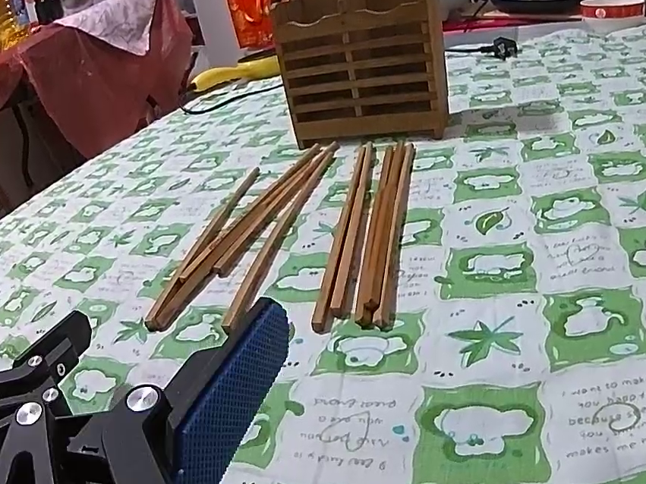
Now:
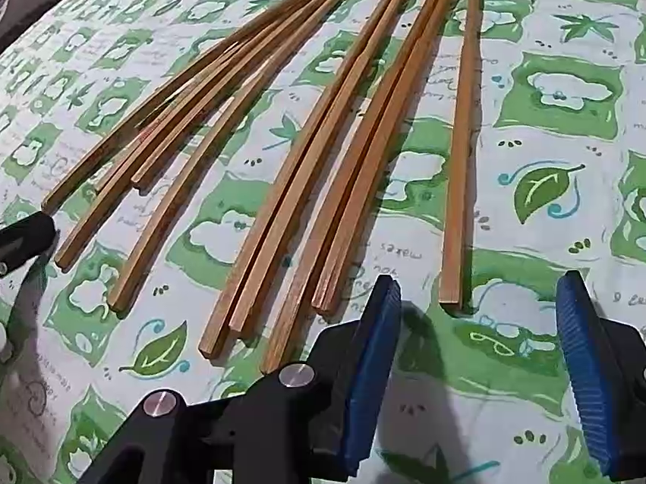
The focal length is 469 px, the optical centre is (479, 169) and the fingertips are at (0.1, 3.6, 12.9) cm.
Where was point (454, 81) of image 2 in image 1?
[421, 191]
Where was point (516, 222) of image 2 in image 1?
[480, 235]
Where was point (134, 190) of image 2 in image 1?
[215, 274]
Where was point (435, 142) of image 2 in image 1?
[422, 216]
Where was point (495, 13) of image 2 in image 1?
[432, 158]
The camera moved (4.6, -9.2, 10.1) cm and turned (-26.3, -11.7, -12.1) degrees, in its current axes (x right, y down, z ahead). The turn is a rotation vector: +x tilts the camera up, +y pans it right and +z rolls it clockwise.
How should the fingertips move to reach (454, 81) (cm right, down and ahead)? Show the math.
Same point in image 1: (421, 191)
Lens distortion: small
Corrected for the turn = (421, 191) rotated by (26.3, 11.7, 12.1) degrees = (538, -38)
Parallax in y = -38 − 81 = -119 px
Pixels from centre = -38 − 169 = -207 px
Depth = (focal length × move down − pixels from centre × move ahead) / parallax = (469 × (-9.2) − (-207) × 10.1) / (-119) = (-4314.8 − (-2090.7)) / (-119) = -2224.1 / (-119) = 18.7 cm
Right of the camera = (x − centre x) × depth / focal length = (454 − 479) × 18.7 / 469 = -1.0 cm
Down from the camera = (y − centre y) × depth / focal length = (81 − 169) × 18.7 / 469 = -3.5 cm
From the fingertips = (right, down, depth) − fingertips = (-1.0, -3.5, 18.7) − (0.1, 3.6, 12.9) = (-1.1, -7.1, 5.8) cm
If I closed now, would that point be between the fingertips? no
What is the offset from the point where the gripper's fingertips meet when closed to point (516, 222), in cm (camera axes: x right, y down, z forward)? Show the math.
Same point in image 1: (480, 235)
Lens distortion: small
Corrected for the turn = (480, 235) rotated by (26.3, 11.7, 12.1) degrees = (590, 24)
Parallax in y = 24 − 222 = -198 px
Pixels from centre = 24 − 169 = -145 px
Depth = (focal length × move down − pixels from centre × move ahead) / parallax = (469 × (-9.2) − (-145) × 10.1) / (-198) = (-4314.8 − (-1464.5)) / (-198) = -2850.3 / (-198) = 14.4 cm
Right of the camera = (x − centre x) × depth / focal length = (516 − 479) × 14.4 / 469 = 1.1 cm
Down from the camera = (y − centre y) × depth / focal length = (222 − 169) × 14.4 / 469 = 1.6 cm
From the fingertips = (right, down, depth) − fingertips = (1.1, 1.6, 14.4) − (0.1, 3.6, 12.9) = (1.0, -2.0, 1.5) cm
If I closed now, would that point be between the fingertips? no
